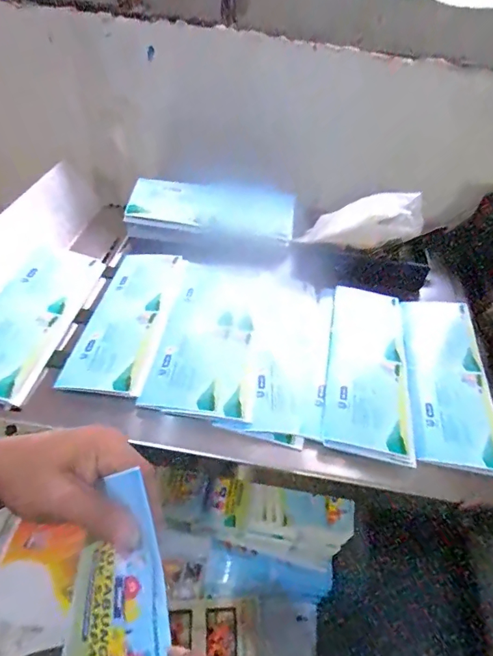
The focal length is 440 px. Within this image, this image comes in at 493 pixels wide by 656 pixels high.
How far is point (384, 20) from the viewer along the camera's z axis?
0.844 m

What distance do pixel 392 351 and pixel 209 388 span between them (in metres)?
0.287

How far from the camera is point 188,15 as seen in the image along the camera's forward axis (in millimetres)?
871

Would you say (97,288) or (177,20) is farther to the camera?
(177,20)

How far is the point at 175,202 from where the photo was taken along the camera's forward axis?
89.5 cm

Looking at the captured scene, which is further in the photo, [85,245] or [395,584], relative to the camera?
[395,584]

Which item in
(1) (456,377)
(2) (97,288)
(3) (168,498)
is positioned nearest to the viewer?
(1) (456,377)

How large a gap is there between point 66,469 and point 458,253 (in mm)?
790

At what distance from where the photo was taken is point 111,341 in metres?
0.640

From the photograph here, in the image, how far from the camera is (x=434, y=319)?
72.0 centimetres

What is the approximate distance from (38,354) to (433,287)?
0.678 meters

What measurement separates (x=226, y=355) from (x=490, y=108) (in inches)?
29.69

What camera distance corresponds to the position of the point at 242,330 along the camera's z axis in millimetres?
656

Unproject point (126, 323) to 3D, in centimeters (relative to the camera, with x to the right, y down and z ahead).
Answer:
(-18.2, -0.7, 66.9)

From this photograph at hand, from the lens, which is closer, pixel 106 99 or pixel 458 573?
pixel 458 573

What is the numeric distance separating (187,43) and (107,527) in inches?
37.02

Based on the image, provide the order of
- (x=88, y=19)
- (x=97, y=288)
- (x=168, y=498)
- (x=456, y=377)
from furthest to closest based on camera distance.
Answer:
(x=168, y=498) → (x=88, y=19) → (x=97, y=288) → (x=456, y=377)

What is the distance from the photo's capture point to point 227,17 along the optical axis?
0.870 metres

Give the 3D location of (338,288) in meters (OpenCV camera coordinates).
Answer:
(0.157, -0.068, 0.755)

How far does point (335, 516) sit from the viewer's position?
1037 mm

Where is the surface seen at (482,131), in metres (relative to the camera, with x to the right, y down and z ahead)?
(0.489, -0.407, 0.914)

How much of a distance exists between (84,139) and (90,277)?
0.510 m

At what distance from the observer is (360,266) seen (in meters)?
0.779
